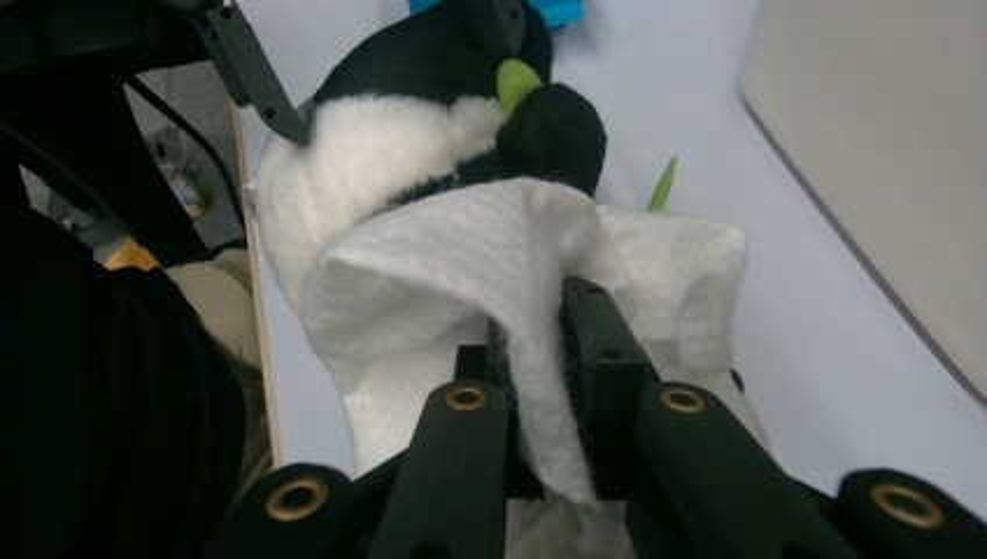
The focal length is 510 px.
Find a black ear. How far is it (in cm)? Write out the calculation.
Position in the image: (552, 133)
Edge pixels: (508, 123), (603, 146)
Span in the image = sqrt((603 - 508)**2 + (146 - 123)**2) = 98 px
True span ~ 3.1 cm
Depth = focal length * true span / span in the image = 510 * 3.1 / 98 = 16.1 cm
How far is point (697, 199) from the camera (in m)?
0.283
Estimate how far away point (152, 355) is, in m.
0.339
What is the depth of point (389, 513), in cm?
5.2
